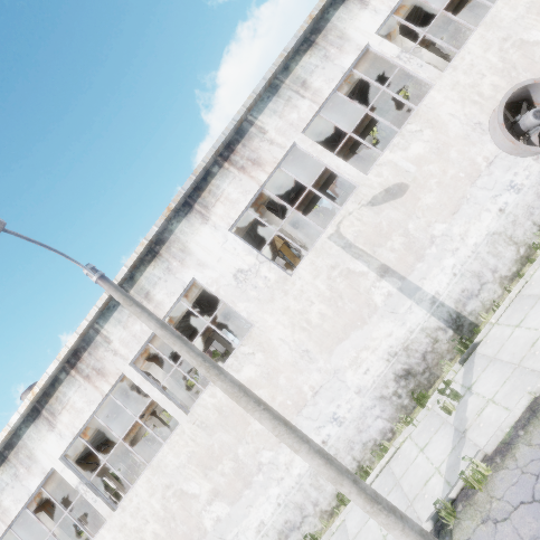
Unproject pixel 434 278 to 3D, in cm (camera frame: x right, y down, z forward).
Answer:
(501, 27, 1157)

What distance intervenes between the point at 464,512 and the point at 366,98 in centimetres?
3061

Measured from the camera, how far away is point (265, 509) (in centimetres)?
1135

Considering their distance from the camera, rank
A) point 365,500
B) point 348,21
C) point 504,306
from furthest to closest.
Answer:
point 348,21, point 504,306, point 365,500

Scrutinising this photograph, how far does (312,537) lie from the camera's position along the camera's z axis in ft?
35.7

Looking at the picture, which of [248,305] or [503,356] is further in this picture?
[248,305]

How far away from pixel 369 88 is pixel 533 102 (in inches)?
772

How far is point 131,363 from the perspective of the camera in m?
12.1

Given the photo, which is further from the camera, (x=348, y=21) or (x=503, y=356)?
(x=348, y=21)

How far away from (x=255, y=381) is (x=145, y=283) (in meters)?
4.98

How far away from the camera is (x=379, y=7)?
12.3 m

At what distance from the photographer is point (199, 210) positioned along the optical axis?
12156mm

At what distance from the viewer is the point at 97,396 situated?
11.9 meters

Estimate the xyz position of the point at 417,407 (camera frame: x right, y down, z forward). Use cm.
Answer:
(439, 415, 1128)

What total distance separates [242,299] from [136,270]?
12.6ft

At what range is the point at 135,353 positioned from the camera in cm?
1193

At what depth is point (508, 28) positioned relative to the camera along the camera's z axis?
39.4 ft

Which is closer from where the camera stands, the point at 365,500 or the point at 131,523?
the point at 365,500

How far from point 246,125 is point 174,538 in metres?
13.9

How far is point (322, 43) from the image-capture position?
12324 millimetres

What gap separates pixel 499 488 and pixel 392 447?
158 inches

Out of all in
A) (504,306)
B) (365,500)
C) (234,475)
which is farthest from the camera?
(234,475)

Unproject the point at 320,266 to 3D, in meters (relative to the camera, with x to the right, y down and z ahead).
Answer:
(1.56, -0.11, 11.79)
